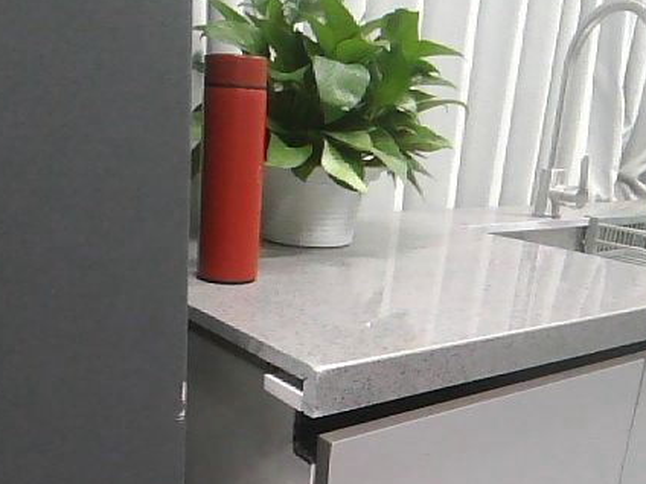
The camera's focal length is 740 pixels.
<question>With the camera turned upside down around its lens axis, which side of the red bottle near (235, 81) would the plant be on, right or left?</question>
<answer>Left</answer>
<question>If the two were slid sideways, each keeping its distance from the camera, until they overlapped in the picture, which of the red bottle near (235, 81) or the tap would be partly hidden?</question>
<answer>The tap</answer>
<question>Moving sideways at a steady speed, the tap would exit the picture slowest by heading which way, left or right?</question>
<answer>Left</answer>
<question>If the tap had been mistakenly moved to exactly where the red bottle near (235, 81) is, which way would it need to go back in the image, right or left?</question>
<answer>Right</answer>
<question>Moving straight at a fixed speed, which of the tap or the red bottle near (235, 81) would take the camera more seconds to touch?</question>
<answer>The tap</answer>
